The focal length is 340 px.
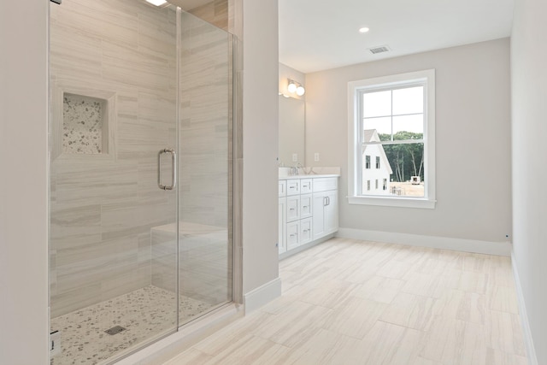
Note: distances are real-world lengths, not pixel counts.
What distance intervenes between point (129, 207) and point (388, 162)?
349 centimetres

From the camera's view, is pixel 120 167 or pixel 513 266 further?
pixel 513 266

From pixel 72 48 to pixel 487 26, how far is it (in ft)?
12.3

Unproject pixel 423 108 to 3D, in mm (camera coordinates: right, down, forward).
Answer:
(1912, -937, 4316)

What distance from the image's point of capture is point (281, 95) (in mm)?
4555

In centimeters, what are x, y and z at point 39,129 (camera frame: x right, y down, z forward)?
(-83, -19, 120)

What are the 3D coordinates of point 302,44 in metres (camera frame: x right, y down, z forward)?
(0.34, -1.60, 3.92)

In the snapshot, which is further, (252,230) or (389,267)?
(389,267)

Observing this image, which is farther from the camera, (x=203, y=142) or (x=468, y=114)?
(x=468, y=114)

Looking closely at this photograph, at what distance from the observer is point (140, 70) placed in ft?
7.68

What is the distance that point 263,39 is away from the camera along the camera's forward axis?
2.44 m

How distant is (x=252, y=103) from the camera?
2.36 metres

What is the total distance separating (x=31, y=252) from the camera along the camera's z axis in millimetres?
1174

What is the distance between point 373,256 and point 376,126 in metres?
1.84

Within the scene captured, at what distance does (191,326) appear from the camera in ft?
6.38

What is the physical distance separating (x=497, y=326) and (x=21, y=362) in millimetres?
2443

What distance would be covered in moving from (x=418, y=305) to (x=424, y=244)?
1997 millimetres

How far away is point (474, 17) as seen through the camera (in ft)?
10.6

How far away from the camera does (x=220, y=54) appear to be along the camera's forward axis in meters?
2.24

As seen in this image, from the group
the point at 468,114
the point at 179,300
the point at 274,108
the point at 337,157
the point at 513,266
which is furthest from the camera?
the point at 337,157

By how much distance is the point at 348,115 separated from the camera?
15.5 feet

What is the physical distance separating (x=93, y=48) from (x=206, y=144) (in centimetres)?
98

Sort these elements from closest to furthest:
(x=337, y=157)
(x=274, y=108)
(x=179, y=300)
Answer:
(x=179, y=300) → (x=274, y=108) → (x=337, y=157)
